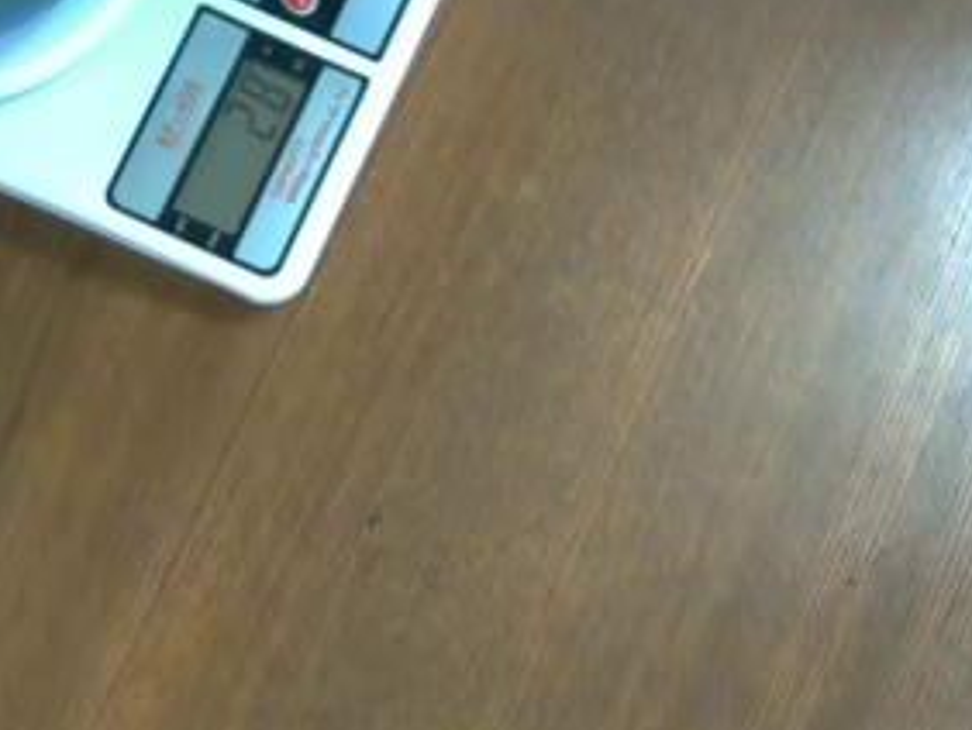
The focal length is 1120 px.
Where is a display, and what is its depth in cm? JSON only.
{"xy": [239, 149], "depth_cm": 33.0}
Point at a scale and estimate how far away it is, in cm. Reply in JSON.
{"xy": [170, 111], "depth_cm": 33.0}
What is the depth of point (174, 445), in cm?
33.5
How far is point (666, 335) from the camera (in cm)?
33.0
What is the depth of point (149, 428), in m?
0.337
